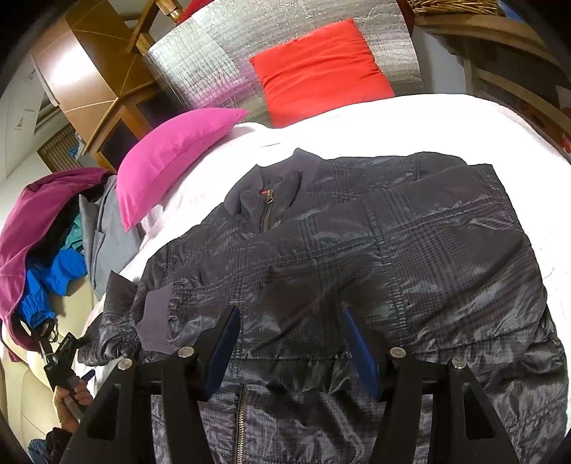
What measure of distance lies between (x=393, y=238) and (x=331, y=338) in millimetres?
96

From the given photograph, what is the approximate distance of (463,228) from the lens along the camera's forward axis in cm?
13.2

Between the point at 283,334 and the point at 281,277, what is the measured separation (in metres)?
0.054

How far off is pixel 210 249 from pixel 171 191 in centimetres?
33.2

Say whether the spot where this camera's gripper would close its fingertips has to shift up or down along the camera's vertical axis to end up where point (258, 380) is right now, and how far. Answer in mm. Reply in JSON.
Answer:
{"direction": "down", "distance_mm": 71}

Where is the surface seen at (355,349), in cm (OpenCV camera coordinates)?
(3.1, 4.6, 9.1)

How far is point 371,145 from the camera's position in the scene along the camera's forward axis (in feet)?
1.036

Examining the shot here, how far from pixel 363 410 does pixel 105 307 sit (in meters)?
0.426

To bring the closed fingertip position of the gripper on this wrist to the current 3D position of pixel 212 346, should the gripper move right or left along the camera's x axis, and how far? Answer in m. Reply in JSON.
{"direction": "left", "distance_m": 0.032}

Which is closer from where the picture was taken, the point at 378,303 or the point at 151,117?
the point at 378,303

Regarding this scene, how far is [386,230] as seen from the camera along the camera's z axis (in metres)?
0.177

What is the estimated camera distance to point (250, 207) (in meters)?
0.312

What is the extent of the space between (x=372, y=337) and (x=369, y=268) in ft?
0.287

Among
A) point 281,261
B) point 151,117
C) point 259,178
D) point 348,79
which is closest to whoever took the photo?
point 281,261

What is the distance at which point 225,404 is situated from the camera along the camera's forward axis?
0.153m

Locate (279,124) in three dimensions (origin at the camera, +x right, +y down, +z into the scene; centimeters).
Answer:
(-2.6, -38.9, 59.4)

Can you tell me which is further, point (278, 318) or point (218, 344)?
point (278, 318)

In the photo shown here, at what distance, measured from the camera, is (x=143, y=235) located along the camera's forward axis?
0.593 metres

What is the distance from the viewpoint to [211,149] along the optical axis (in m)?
0.491

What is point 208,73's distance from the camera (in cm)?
64.2

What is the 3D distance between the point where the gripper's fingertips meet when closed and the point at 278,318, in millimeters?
51

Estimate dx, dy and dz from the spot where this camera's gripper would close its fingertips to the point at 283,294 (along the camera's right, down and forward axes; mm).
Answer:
(-5, 1, 57)

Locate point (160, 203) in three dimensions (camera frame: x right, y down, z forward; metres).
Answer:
(-0.367, -0.136, 0.545)

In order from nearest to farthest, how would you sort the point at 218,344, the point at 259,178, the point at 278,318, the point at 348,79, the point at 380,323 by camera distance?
the point at 218,344
the point at 380,323
the point at 278,318
the point at 259,178
the point at 348,79

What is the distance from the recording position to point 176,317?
22.7cm

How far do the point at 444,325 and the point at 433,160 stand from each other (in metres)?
0.186

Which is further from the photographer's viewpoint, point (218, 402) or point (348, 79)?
point (348, 79)
